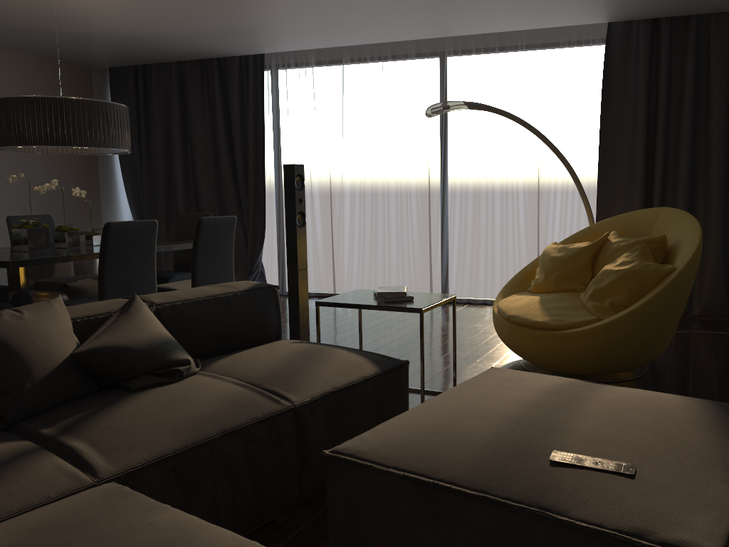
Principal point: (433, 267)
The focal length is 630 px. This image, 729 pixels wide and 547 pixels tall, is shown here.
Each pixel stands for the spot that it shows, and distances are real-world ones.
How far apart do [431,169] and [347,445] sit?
474 centimetres

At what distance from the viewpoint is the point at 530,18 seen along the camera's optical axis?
5.03 meters

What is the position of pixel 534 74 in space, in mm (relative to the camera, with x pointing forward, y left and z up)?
(5871, -948, 1807)

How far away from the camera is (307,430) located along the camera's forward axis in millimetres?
2163

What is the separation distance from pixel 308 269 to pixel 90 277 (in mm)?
2650

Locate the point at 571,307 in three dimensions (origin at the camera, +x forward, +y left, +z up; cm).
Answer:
(370, -81, -24)

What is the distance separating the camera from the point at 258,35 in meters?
5.51

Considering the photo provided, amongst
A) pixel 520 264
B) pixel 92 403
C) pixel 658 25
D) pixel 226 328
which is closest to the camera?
pixel 92 403

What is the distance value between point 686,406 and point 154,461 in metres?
1.60

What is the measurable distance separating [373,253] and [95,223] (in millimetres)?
3166

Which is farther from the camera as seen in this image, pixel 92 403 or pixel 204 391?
pixel 204 391

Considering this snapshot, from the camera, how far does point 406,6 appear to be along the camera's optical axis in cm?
470

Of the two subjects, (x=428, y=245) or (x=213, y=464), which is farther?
(x=428, y=245)

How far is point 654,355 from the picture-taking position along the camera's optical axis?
3.47 metres

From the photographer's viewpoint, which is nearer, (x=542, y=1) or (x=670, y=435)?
(x=670, y=435)

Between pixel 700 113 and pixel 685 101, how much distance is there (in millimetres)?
189

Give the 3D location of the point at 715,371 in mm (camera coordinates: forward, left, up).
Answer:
(3864, -1738, -642)

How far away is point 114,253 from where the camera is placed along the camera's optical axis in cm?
352

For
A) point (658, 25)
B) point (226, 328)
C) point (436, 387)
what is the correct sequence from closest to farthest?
point (226, 328) < point (436, 387) < point (658, 25)

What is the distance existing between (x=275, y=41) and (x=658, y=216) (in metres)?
3.75

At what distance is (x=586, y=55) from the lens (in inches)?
224

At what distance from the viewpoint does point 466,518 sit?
1.50 meters

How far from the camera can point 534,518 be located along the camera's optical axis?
4.66 ft
